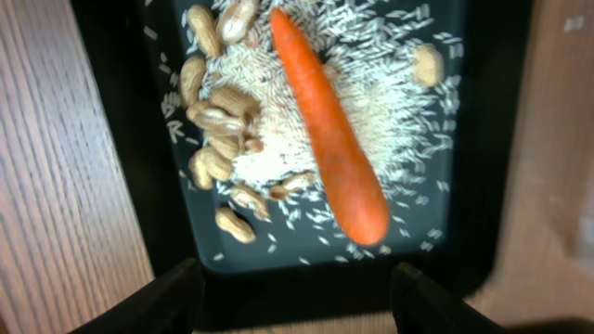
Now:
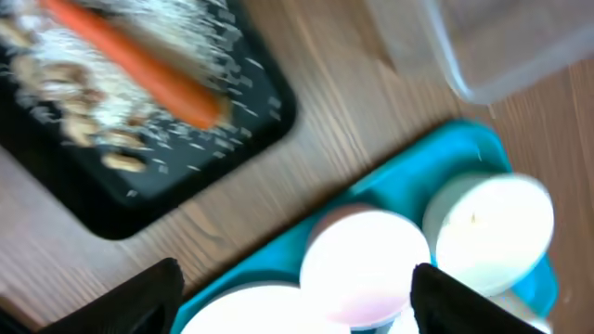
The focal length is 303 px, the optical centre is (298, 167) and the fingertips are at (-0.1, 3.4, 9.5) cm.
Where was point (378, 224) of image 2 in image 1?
out of view
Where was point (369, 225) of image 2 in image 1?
out of view
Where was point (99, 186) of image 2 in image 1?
[189, 235]
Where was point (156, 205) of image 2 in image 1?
[238, 281]
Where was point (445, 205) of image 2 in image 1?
out of view
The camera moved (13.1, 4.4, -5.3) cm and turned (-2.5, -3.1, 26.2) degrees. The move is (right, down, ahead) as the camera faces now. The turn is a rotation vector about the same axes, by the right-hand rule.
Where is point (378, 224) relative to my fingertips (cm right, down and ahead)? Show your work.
In image 1: out of view, so can't triangulate
Depth by eye ≈ 25.7 cm
Right of the camera = (x − centre x) × depth ÷ focal length = (378 − 298) × 25.7 ÷ 303 = 6.8 cm
Down from the camera = (y − centre y) × depth ÷ focal length = (224 − 167) × 25.7 ÷ 303 = 4.8 cm
From the fingertips = (right, down, depth) − fingertips = (6.8, 4.8, 25.7) − (-0.1, 3.4, 9.5) = (6.9, 1.4, 16.2) cm
Between the fingers? no
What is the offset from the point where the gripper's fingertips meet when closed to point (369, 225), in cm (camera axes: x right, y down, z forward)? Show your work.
In image 1: out of view, so can't triangulate
Depth by eye ≈ 25.6 cm
Right of the camera = (x − centre x) × depth ÷ focal length = (369 − 298) × 25.6 ÷ 303 = 6.0 cm
Down from the camera = (y − centre y) × depth ÷ focal length = (225 − 167) × 25.6 ÷ 303 = 4.9 cm
From the fingertips = (right, down, depth) − fingertips = (6.0, 4.9, 25.6) − (-0.1, 3.4, 9.5) = (6.1, 1.5, 16.1) cm
Between the fingers? no
